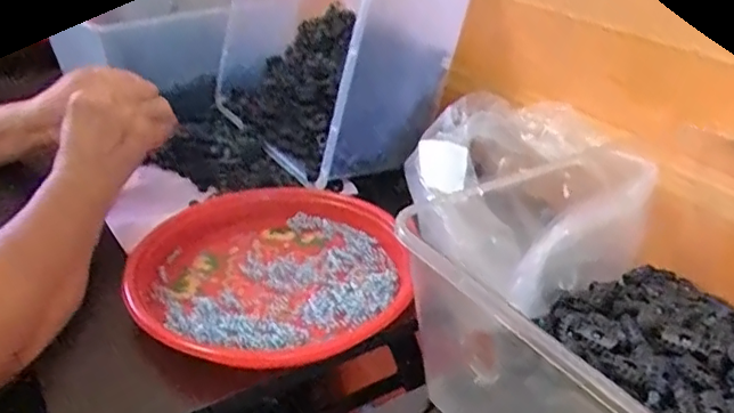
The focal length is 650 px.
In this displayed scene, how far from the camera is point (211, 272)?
598 millimetres

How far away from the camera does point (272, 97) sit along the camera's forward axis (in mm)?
892

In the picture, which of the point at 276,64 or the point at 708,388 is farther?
the point at 276,64

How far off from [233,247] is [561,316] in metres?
0.33

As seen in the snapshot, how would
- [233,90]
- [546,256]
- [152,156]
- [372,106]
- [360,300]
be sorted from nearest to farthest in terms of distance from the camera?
1. [546,256]
2. [360,300]
3. [372,106]
4. [152,156]
5. [233,90]

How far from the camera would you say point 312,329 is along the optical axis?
515mm

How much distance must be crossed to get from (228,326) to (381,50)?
326 mm

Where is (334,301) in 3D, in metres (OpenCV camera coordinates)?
(-0.027, 0.079, 0.542)

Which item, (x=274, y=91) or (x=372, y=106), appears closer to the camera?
(x=372, y=106)

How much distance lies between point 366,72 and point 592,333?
0.36m

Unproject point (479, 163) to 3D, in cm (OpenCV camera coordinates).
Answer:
(11.9, -4.5, 68.9)

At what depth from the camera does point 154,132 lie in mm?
808

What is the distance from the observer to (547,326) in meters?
0.47

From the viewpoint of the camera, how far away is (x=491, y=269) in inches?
22.71

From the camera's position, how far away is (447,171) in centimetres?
61.6

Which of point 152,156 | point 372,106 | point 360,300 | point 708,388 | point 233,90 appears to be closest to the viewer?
point 708,388

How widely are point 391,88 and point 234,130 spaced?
24.8 centimetres

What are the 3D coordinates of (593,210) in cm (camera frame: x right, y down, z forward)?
(17.6, 0.3, 50.8)

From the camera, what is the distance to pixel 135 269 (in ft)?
1.89

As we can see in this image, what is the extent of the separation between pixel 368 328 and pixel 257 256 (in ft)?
0.53

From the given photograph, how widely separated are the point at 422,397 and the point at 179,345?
0.17 metres

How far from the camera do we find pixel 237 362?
472 millimetres

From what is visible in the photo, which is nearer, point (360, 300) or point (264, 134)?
point (360, 300)
